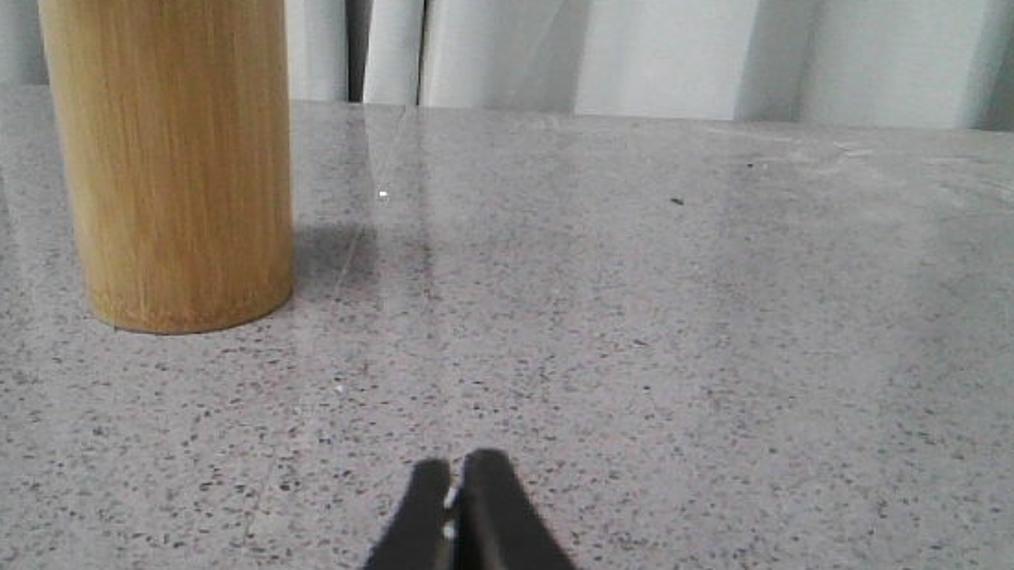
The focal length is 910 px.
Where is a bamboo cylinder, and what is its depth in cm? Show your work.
Pixel: (163, 39)
Opposite edges: (63, 144), (287, 135)
Apparent size = sqrt((287 - 63)**2 + (144 - 135)**2) = 224 px
True size ~ 7.6 cm
Depth = focal length * true size / apparent size = 910 * 7.6 / 224 = 30.9 cm
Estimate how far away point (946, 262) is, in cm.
43.7
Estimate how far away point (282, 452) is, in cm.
27.5
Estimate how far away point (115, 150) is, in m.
0.306
